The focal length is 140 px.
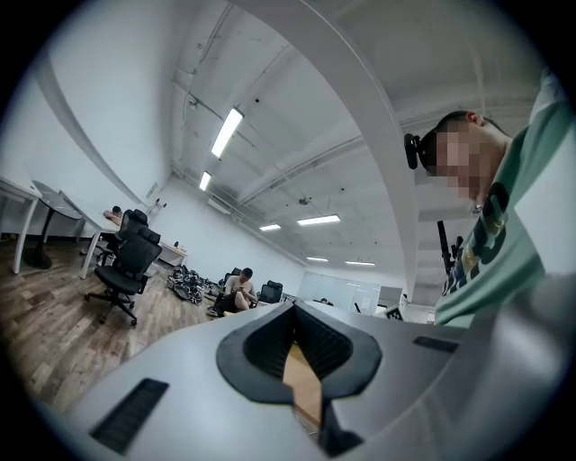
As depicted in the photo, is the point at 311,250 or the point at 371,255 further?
the point at 311,250

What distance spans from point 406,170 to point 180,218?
241.62 inches

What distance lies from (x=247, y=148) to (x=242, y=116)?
135.9cm

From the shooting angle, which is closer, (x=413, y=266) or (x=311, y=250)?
(x=413, y=266)

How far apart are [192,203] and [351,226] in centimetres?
605.8

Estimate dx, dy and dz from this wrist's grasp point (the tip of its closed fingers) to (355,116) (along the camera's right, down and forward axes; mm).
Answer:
(400, -782, 518)

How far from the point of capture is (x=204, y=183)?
3.526 meters

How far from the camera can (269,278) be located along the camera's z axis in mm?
6517

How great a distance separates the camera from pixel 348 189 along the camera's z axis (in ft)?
10.048

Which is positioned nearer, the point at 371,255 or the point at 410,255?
the point at 410,255

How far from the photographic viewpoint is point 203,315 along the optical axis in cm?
212.0

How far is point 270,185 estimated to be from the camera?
352.9 centimetres

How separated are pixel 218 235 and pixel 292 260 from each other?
411.6 centimetres

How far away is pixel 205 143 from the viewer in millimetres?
2783

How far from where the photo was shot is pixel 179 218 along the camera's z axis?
4.318 m

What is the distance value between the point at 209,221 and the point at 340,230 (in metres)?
5.221

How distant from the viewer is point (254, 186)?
4067mm

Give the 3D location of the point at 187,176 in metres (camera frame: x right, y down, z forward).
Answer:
(-3.861, -2.217, 4.236)

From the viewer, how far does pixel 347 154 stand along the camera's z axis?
6.683ft

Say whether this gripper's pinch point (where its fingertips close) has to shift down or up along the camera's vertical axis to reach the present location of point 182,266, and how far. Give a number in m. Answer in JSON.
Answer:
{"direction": "down", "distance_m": 0.934}

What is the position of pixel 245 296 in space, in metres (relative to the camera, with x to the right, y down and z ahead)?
(-0.761, 1.066, 2.177)

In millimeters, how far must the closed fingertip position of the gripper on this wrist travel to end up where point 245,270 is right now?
2292

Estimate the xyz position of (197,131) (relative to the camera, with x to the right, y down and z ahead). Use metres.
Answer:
(-2.185, -2.487, 2.404)

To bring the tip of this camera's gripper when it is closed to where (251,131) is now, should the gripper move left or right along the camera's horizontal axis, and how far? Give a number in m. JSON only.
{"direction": "left", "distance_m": 0.765}

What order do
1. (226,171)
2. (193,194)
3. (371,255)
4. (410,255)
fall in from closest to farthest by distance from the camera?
(410,255) < (226,171) < (193,194) < (371,255)

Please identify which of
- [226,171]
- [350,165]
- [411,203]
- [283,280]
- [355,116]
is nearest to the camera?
[355,116]

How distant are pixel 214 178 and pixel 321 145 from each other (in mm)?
3858
